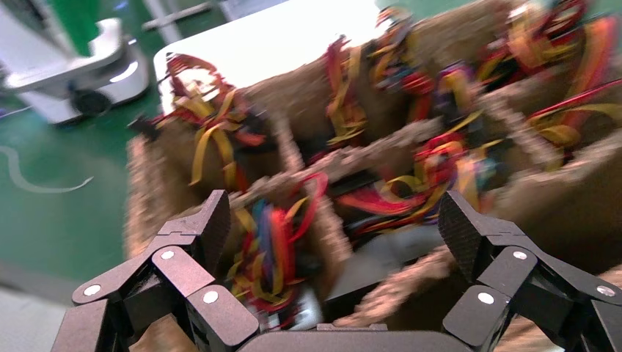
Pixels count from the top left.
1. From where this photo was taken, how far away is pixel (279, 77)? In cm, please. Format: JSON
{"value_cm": 28.0}
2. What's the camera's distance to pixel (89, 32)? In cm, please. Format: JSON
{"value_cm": 126.8}
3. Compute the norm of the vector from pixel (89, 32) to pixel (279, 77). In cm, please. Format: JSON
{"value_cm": 140.4}
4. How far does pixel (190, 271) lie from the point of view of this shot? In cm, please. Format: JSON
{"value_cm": 9.0}
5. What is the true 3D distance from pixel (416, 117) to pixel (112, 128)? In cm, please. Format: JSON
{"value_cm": 162.8}
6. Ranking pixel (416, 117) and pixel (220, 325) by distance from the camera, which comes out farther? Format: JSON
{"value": "pixel (416, 117)"}
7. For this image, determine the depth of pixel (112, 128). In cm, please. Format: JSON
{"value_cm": 152.1}
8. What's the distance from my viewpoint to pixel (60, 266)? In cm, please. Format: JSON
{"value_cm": 116.2}
